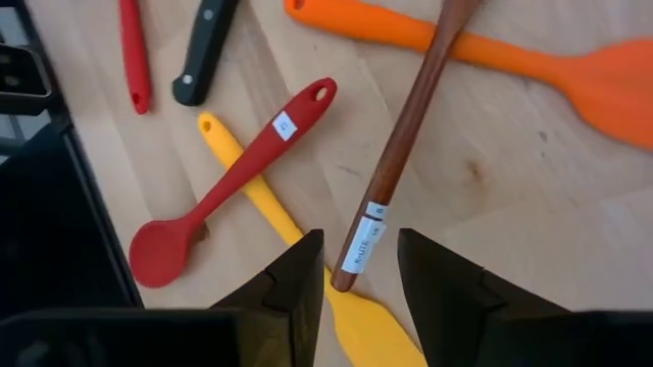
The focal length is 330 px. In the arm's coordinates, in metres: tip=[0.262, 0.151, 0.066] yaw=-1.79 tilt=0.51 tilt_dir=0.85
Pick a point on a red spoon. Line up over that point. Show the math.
Red spoon: pixel (161, 240)
Spot straight below the gripper: (407, 203)
Error right in the picture ≈ -0.164 m
Error up in the picture ≈ -0.036 m
Picture right, in the arm's axes = (cos(yaw), sin(yaw)) = (cos(-1.79), sin(-1.79)) = (-0.217, -0.976)
Picture up, in the arm's axes = (-sin(yaw), cos(yaw)) = (0.976, -0.217)
Move = error right × picture right + error up × picture up = -0.164 × (-0.217, -0.976) + (-0.036) × (0.976, -0.217) = (0.000, 0.168) m
Target = tip + move = (0.262, 0.151) + (0.000, 0.168) = (0.262, 0.319) m
Distance to move = √(0.000² + 0.168²) = 0.168 m
Lined up before moving (within 0.02 m)? 0.168 ≥ 0.02, so no
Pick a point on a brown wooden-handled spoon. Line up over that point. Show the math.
Brown wooden-handled spoon: pixel (368, 227)
Spot straight below the gripper: (407, 203)
Error right in the picture ≈ -0.014 m
Error up in the picture ≈ -0.008 m
Picture right, in the arm's axes = (cos(yaw), sin(yaw)) = (cos(-1.79), sin(-1.79)) = (-0.217, -0.976)
Picture up, in the arm's axes = (-sin(yaw), cos(yaw)) = (0.976, -0.217)
Move = error right × picture right + error up × picture up = -0.014 × (-0.217, -0.976) + (-0.008) × (0.976, -0.217) = (-0.005, 0.015) m
Target = tip + move = (0.262, 0.151) + (-0.005, 0.015) = (0.257, 0.166) m
Distance to move = √((-0.005)² + 0.015²) = 0.016 m
Lined up before moving (within 0.02 m)? 0.016 < 0.02, so yes
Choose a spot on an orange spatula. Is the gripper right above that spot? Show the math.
Orange spatula: pixel (604, 80)
Spot straight below the gripper: (407, 203)
Error right in the picture ≈ 0.079 m
Error up in the picture ≈ 0.059 m
Picture right, in the arm's axes = (cos(yaw), sin(yaw)) = (cos(-1.79), sin(-1.79)) = (-0.217, -0.976)
Picture up, in the arm's axes = (-sin(yaw), cos(yaw)) = (0.976, -0.217)
Move = error right × picture right + error up × picture up = 0.079 × (-0.217, -0.976) + 0.059 × (0.976, -0.217) = (0.040, -0.090) m
Target = tip + move = (0.262, 0.151) + (0.040, -0.090) = (0.302, 0.061) m
Distance to move = √(0.040² + (-0.090)²) = 0.098 m
Lined up (within 0.02 m)? 0.098 ≥ 0.02, so no
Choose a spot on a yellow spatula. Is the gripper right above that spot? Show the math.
Yellow spatula: pixel (378, 345)
Spot straight below the gripper: (407, 203)
Error right in the picture ≈ -0.013 m
Error up in the picture ≈ -0.083 m
Picture right, in the arm's axes = (cos(yaw), sin(yaw)) = (cos(-1.79), sin(-1.79)) = (-0.217, -0.976)
Picture up, in the arm's axes = (-sin(yaw), cos(yaw)) = (0.976, -0.217)
Move = error right × picture right + error up × picture up = -0.013 × (-0.217, -0.976) + (-0.083) × (0.976, -0.217) = (-0.078, 0.031) m
Target = tip + move = (0.262, 0.151) + (-0.078, 0.031) = (0.184, 0.182) m
Distance to move = √((-0.078)² + 0.031²) = 0.084 m
Lined up (within 0.02 m)? 0.084 ≥ 0.02, so no
